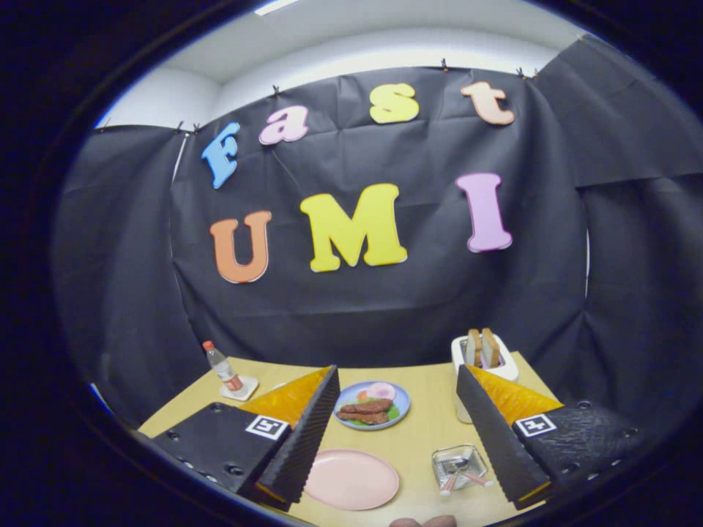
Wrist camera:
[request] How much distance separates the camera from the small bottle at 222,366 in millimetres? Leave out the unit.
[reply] 547
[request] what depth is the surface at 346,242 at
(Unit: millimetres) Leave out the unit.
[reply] 783
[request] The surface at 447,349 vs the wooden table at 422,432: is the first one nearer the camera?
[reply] no
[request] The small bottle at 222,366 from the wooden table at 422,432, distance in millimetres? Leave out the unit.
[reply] 561
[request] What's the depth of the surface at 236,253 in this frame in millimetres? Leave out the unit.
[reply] 882
